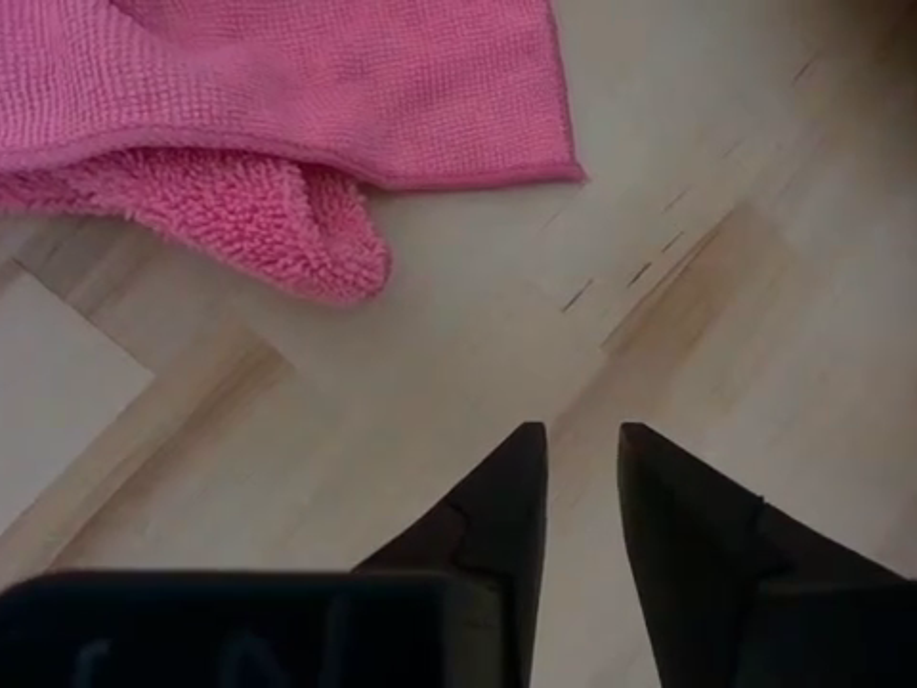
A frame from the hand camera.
What distance along the pointing axis separates the jaws from the pink cloth at column 190, row 115? Measure in centimeters. Answer in a sentence. The axial distance from the jaws to the pink cloth at column 190, row 115 is 4.3 cm.
The pink cloth at column 190, row 115, relative to the gripper: left side or right side? Answer in a sentence. Relative to the gripper, the pink cloth at column 190, row 115 is on the left.
Relative to the claw's center line in the wrist camera, how far up or down is the pink cloth at column 190, row 115? Measure in centimeters. Answer in a sentence. Measured in the wrist cam image, the pink cloth at column 190, row 115's vertical distance from the end effector's aim line is 5.8 cm up.
